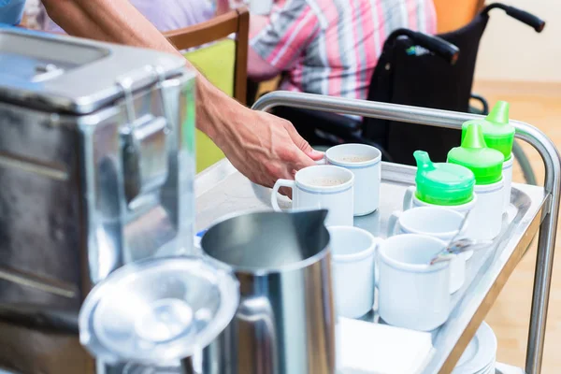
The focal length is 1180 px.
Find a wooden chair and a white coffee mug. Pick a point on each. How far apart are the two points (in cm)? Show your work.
Wooden chair: at (218, 64), depth ≈ 238.4 cm
White coffee mug: at (412, 282), depth ≈ 124.5 cm
Gap in the image plane ≈ 43.9 cm
Depth gap = 238.4 − 124.5 = 113.9 cm
Total distance = √(gap in the image plane² + depth gap²) = √(43.9² + 113.9²) = 122.1 cm
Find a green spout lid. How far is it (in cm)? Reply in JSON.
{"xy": [478, 156], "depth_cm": 143.8}
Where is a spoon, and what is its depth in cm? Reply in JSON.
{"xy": [460, 249], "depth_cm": 124.4}
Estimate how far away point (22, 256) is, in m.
1.101
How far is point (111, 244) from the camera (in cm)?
108.9
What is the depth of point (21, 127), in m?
1.054
